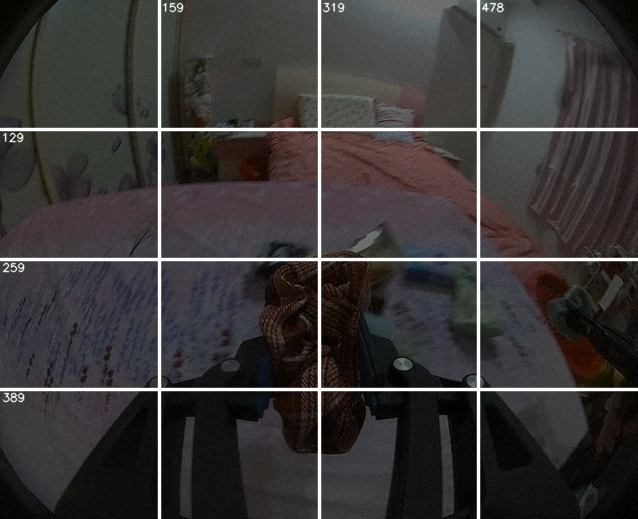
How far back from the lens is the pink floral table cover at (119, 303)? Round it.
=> 22cm, roughly.
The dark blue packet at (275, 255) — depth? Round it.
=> The camera is 28cm from the dark blue packet at (275, 255).
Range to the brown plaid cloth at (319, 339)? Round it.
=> Roughly 10cm from the viewpoint.
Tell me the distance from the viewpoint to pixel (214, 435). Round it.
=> It's about 5cm away.
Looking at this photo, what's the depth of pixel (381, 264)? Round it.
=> About 28cm.
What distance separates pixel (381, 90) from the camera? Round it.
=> I'd say 186cm.
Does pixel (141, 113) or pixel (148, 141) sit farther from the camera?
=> Pixel (148, 141), I'd say.
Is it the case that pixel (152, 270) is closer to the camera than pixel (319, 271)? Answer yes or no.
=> no
